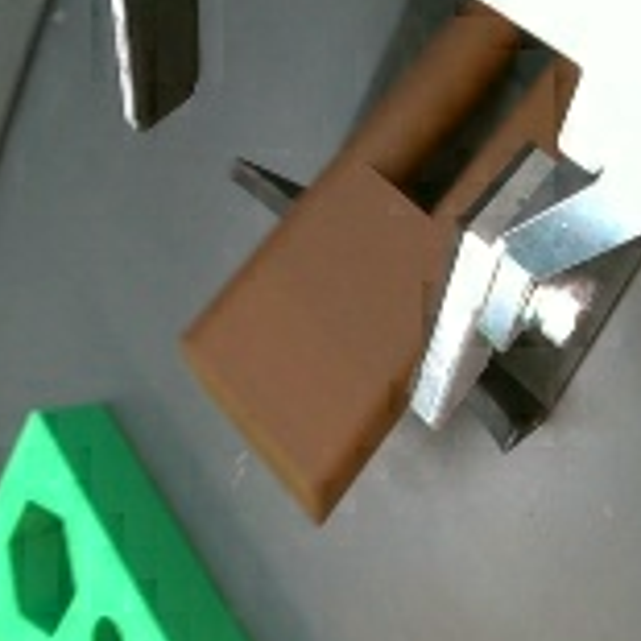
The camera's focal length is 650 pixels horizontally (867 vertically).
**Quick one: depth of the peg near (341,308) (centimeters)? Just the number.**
20

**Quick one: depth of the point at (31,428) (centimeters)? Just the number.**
32

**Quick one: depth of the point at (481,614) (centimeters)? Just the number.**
27

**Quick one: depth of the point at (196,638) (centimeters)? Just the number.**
29

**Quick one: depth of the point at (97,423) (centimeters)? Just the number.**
34

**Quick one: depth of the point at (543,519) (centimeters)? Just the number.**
26

